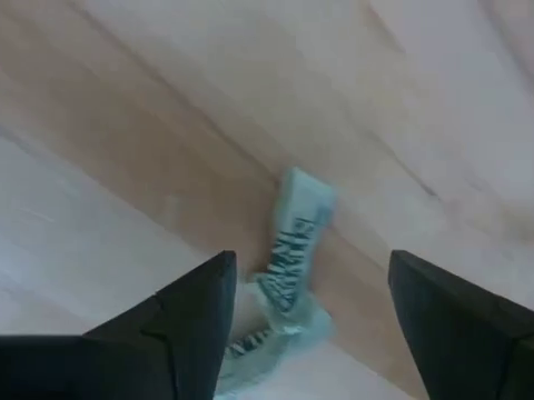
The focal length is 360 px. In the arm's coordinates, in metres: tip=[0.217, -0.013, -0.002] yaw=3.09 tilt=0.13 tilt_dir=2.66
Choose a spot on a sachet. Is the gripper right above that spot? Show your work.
Sachet: at (294, 250)
Spot straight below the gripper: (308, 246)
Offset right in the picture ≈ -0.005 m
Offset up in the picture ≈ -0.001 m
Picture right, in the arm's axes = (cos(yaw), sin(yaw)) = (cos(3.09), sin(3.09)) = (-0.999, 0.052)
Picture up, in the arm's axes = (-sin(yaw), cos(yaw)) = (-0.052, -0.999)
Move = offset right · picture right + offset up · picture up = -0.005 · (-0.999, 0.052) + (-0.001) · (-0.052, -0.999) = (0.005, 0.001) m
Goal = tip + move = (0.217, -0.013) + (0.005, 0.001) = (0.222, -0.012) m
Distance to move = √(0.005² + 0.001²) = 0.005 m
Lined up (within 0.02 m)? 0.005 < 0.02, so yes
